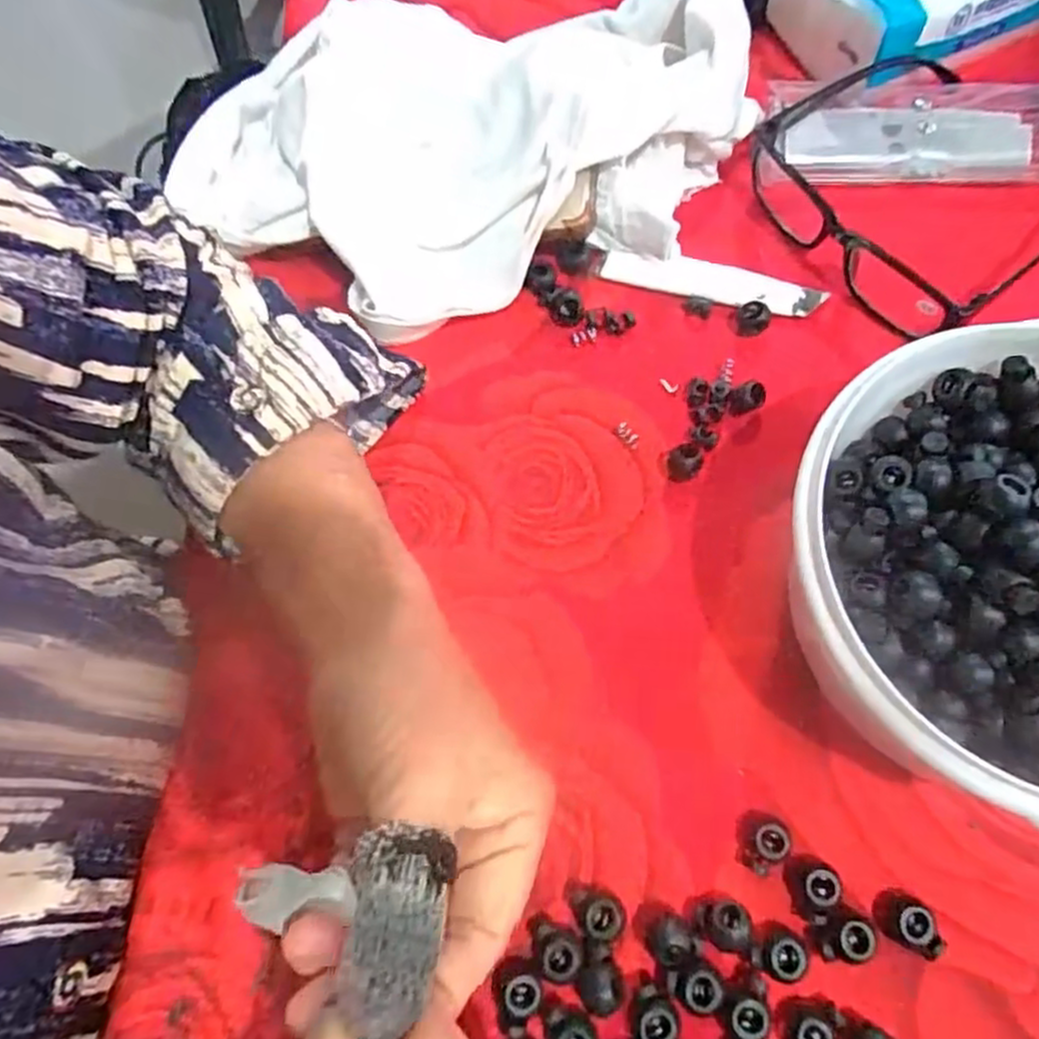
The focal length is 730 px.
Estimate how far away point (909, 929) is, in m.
0.241
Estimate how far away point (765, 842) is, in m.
0.250
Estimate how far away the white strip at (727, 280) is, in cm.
35.1
